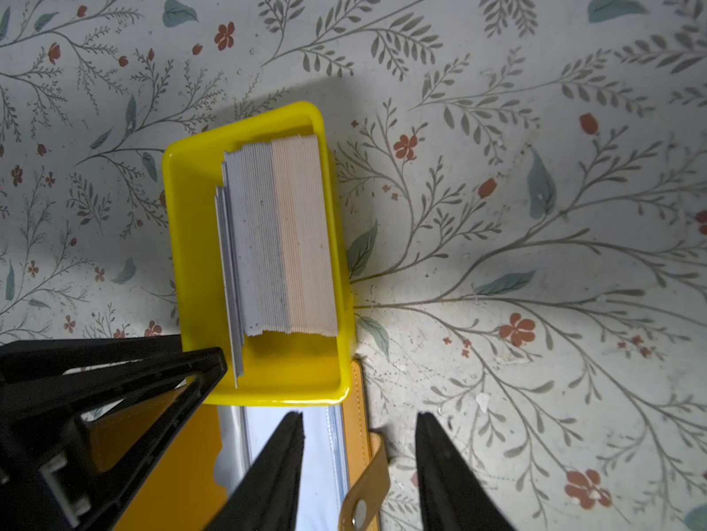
<question>How far is the surface at [450, 199] from where the picture was taken?</question>
<answer>Approximately 156 mm.</answer>
<question>does the camera sit more than 200 mm from the surface at [75, 410]
Reply YES or NO.</question>
<answer>NO.</answer>
<question>So which is further, the surface at [173, 107] or the surface at [170, 391]?</question>
<answer>The surface at [173, 107].</answer>
<question>Out of the surface at [392, 399] and the surface at [126, 317], which is closer in?</question>
<answer>The surface at [392, 399].</answer>
<question>Say the depth of the surface at [80, 209].</question>
<answer>Approximately 247 mm.</answer>
<question>The surface at [173, 107] and the surface at [126, 317]: distance?</question>
<answer>Approximately 153 mm.</answer>
